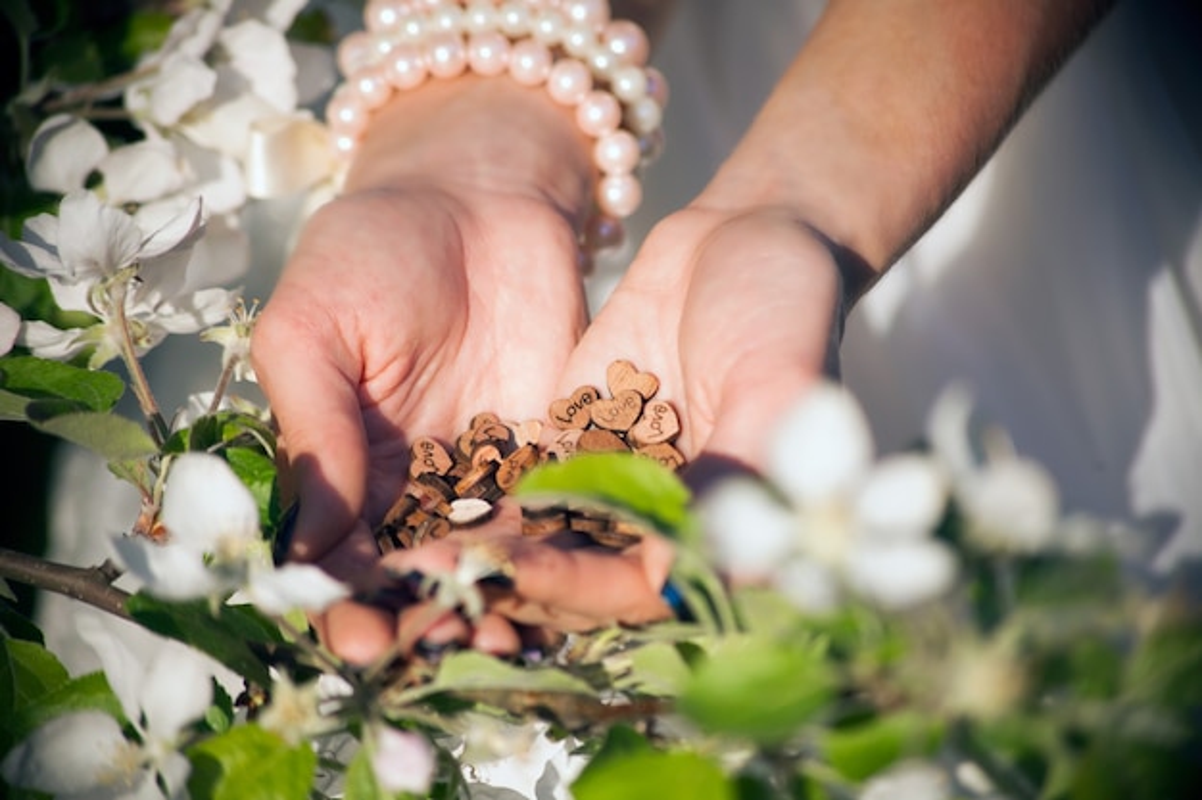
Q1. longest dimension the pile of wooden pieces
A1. About 0.098 meters.

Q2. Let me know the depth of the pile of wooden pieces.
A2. About 0.549 meters.

